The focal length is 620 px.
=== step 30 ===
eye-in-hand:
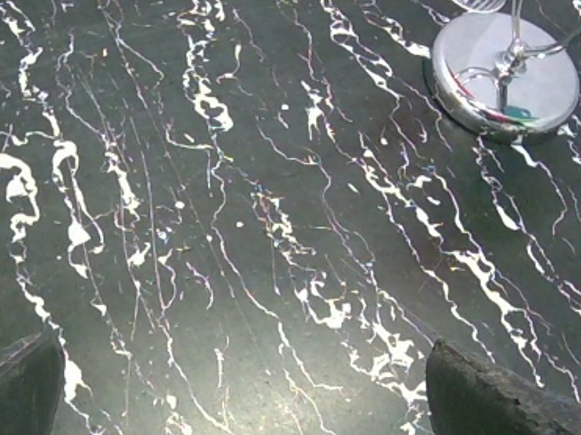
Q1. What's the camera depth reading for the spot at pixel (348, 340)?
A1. 17.5 inches

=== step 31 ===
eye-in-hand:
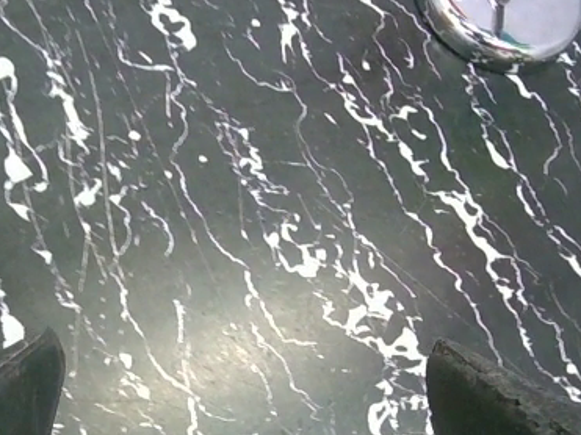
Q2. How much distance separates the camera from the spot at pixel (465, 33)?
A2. 20.0 inches

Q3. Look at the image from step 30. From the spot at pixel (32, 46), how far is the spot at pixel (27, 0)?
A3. 2.2 inches

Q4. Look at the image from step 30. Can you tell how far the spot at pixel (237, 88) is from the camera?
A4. 21.5 inches

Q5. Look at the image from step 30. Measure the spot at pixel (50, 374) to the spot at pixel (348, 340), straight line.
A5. 12.8 inches

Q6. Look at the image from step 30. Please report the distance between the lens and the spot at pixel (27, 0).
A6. 21.7 inches

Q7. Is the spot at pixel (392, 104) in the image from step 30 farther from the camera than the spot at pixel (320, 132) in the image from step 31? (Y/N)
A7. Y

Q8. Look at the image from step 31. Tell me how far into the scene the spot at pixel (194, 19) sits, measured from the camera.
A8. 18.4 inches

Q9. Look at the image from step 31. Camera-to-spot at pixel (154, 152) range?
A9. 16.4 inches

